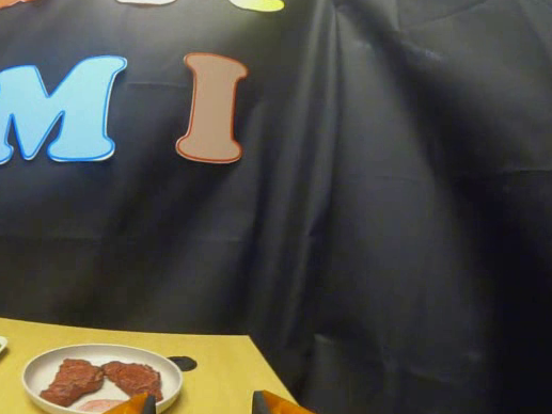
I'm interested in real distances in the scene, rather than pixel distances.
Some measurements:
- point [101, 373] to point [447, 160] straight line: 69.5cm.
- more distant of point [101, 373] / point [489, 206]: Point [489, 206].
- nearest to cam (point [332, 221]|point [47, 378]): Point [47, 378].
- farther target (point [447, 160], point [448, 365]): Point [447, 160].
